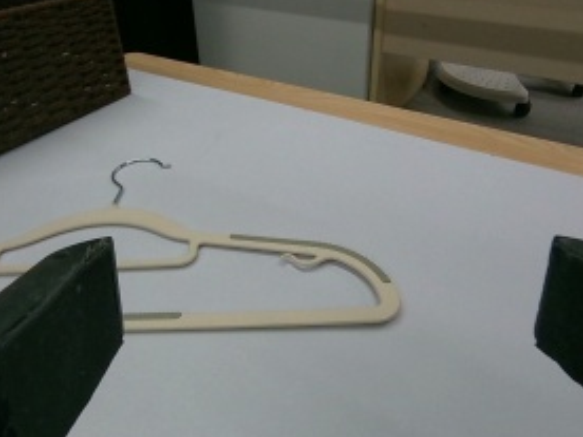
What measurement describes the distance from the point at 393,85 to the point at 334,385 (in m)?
1.60

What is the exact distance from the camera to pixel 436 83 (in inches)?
80.35

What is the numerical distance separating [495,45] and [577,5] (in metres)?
0.21

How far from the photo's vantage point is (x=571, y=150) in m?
0.46

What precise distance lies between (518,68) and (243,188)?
122.9 centimetres

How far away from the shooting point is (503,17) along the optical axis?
1.27 metres

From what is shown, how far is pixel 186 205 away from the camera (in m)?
0.38

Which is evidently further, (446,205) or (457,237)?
(446,205)

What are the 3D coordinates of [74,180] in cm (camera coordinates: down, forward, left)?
(-3.4, 41.4, 19.6)

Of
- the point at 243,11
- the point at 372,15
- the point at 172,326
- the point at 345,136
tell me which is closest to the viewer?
the point at 172,326

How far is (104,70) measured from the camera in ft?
1.71

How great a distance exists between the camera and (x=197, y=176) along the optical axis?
16.17 inches

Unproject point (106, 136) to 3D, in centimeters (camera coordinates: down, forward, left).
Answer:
(-8.6, 47.9, 19.3)

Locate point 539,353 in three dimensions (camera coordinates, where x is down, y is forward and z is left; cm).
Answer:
(7.4, 25.1, -13.7)

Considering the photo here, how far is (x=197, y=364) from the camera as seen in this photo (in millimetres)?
254

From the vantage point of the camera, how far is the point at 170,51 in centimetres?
154.3

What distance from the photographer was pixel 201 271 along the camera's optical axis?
1.028ft

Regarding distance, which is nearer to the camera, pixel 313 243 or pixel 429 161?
pixel 313 243

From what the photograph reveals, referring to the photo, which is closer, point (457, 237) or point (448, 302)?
point (448, 302)

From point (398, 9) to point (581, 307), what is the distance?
1515 millimetres

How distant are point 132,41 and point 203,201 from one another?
1.19 meters

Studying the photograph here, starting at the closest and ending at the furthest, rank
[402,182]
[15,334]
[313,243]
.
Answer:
[15,334]
[313,243]
[402,182]

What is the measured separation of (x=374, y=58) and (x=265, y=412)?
4.779ft
